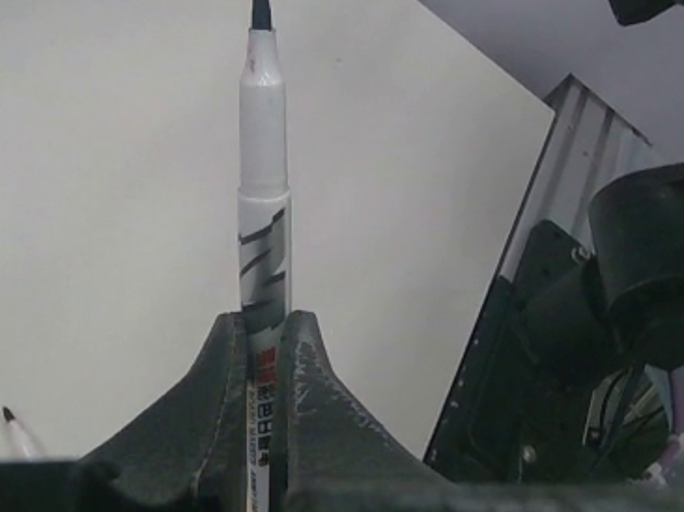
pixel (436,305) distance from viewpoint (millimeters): 445
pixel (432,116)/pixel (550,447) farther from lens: pixel (432,116)
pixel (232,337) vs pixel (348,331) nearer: pixel (232,337)
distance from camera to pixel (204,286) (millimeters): 370
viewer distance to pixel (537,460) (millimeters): 417
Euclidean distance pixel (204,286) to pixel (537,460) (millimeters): 209
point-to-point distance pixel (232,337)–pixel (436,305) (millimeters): 327
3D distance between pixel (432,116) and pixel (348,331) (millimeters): 207
